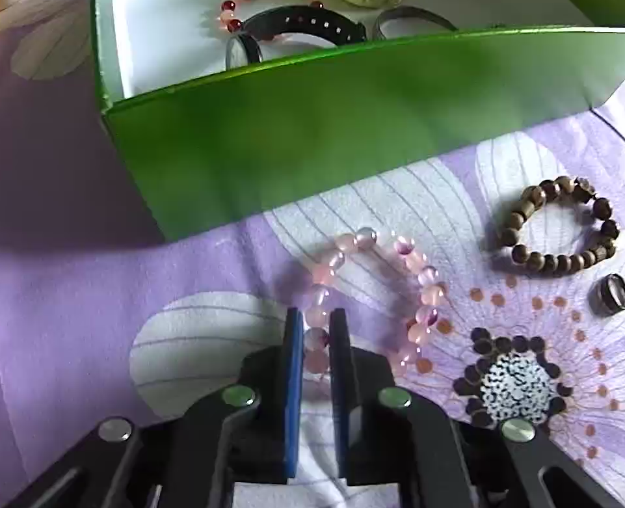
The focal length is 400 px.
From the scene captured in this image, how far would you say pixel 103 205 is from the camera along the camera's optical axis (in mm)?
142

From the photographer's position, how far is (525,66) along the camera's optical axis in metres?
0.122

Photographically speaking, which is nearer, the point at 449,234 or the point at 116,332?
the point at 116,332

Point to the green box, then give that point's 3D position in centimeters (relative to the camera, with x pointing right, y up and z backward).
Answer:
[379,118], at (2.1, 4.2, -11.9)

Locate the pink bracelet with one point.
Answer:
(372, 291)

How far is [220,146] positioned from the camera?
0.101 m

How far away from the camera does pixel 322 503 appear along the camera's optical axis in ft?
0.369

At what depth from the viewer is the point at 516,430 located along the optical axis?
0.069 metres

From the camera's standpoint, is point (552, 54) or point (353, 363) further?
point (552, 54)

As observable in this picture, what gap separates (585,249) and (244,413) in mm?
169

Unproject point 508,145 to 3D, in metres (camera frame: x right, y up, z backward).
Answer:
(0.098, 0.052, -0.177)

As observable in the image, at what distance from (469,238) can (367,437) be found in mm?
103

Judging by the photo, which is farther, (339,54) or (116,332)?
(116,332)

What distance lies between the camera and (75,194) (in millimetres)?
142

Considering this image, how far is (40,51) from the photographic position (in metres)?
0.170

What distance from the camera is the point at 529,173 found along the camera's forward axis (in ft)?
0.564

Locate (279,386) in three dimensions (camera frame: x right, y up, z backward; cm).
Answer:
(-0.7, -3.0, -8.8)

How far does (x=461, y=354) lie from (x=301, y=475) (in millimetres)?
70

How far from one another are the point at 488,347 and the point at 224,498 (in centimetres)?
11.3
